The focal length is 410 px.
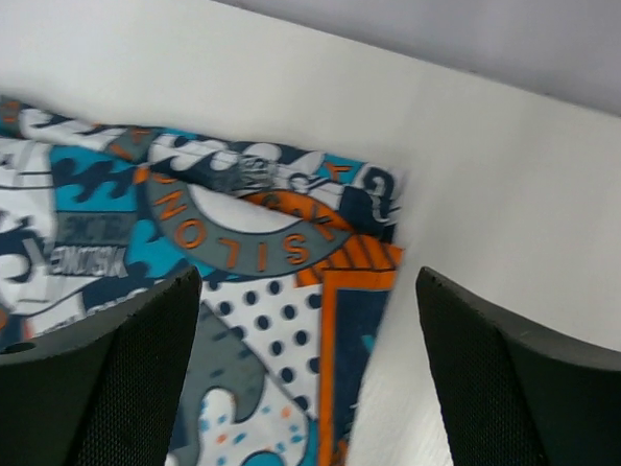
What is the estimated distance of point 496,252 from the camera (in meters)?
0.273

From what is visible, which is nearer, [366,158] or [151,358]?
[151,358]

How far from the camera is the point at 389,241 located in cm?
28.9

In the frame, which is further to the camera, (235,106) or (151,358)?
(235,106)

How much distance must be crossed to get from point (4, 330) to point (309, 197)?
9.99 inches

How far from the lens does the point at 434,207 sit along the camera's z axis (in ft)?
0.946

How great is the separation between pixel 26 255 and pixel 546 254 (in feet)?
1.261

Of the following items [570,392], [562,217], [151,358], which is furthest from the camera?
[562,217]

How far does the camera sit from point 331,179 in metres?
0.300

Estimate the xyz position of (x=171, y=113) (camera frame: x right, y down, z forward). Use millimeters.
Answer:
(-124, -107, 358)

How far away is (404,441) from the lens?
10.25 inches

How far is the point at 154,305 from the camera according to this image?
0.345 feet

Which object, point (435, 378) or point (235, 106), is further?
point (235, 106)

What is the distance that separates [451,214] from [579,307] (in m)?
0.101

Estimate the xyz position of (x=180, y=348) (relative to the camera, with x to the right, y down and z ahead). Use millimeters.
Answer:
(-41, 36, 124)

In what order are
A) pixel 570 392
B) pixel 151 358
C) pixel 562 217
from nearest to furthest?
pixel 570 392 → pixel 151 358 → pixel 562 217

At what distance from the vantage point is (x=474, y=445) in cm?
9.7

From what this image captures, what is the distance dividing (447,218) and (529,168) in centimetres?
6.6

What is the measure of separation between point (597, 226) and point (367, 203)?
0.153 metres

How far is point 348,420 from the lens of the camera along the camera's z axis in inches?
10.56

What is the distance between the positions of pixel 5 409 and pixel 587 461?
87 mm

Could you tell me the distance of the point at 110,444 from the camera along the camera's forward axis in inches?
3.22

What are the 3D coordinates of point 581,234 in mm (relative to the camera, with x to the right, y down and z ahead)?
(181, 1, 262)
